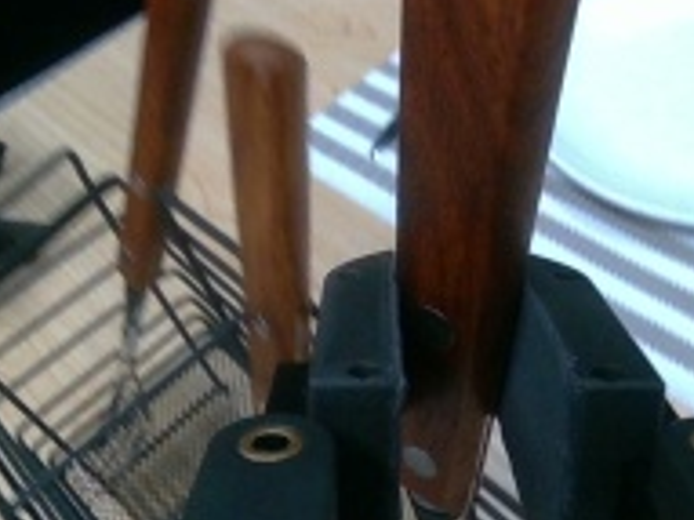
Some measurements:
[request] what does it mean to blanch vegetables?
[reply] boil briefly, then cool in ice water
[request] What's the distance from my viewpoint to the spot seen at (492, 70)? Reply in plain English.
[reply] Around 73 millimetres.
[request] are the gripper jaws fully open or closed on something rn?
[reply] closed on a wooden handle
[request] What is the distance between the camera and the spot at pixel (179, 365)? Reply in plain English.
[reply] Roughly 348 millimetres.
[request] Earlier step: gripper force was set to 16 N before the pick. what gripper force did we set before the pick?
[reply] The gripper force was set to 16 N.
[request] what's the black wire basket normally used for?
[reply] holding or draining kitchen items
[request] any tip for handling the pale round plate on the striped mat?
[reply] lift it level, grip the rim gently
